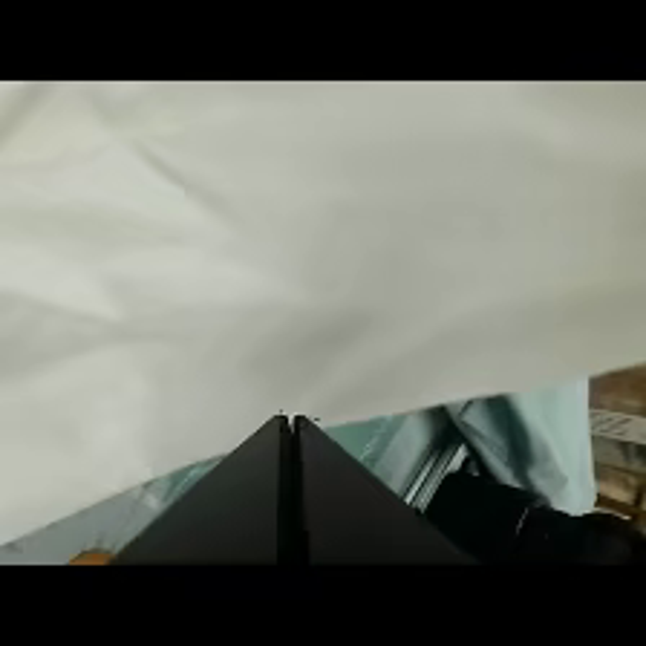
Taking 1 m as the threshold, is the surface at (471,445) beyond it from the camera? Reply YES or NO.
NO
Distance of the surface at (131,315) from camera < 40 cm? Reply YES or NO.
YES
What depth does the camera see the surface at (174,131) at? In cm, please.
about 31.6 cm
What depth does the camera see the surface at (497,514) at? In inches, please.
about 20.0 in
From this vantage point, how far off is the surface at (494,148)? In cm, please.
about 47.4 cm
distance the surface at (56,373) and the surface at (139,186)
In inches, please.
about 3.5 in
